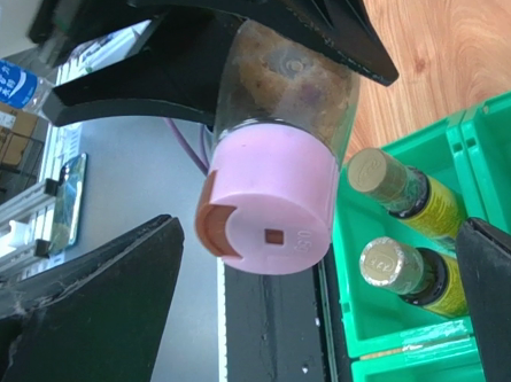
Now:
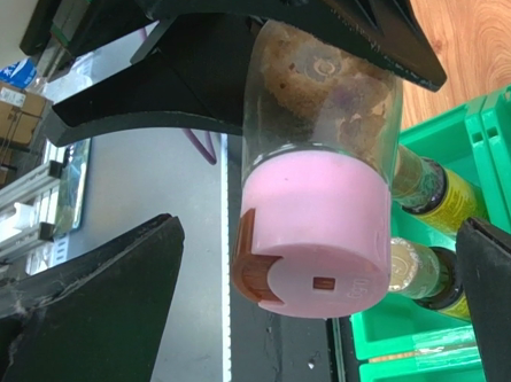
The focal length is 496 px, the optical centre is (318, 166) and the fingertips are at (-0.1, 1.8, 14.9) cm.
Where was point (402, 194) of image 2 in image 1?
[388, 199]
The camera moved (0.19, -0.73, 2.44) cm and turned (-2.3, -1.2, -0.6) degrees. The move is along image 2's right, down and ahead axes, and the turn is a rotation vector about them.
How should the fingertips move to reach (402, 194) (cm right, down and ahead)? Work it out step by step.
In image 1: (388, 199)
Lens distortion: small
With the camera's turn undone = (388, 199) rotated by (2.3, 1.2, 0.6) degrees = (398, 180)
Disparity in y = 180 − 194 = -14 px
Pixels from centre = 180 − 166 = 14 px
Depth = (focal length × move down − pixels from centre × move ahead) ÷ disparity = (496 × (-0.73) − 14 × 2.44) ÷ (-14) = (-362.08 − 34.16) ÷ (-14) = -396.24 ÷ (-14) = 28.3 cm
Right of the camera = (x − centre x) × depth ÷ focal length = (402 − 318) × 28.3 ÷ 496 = 4.8 cm
Down from the camera = (y − centre y) × depth ÷ focal length = (194 − 166) × 28.3 ÷ 496 = 1.6 cm
Offset = (right, down, depth) − fingertips = (4.8, 1.6, 28.3) − (-0.1, 1.8, 14.9) = (4.9, -0.2, 13.4) cm
Between the fingers? no
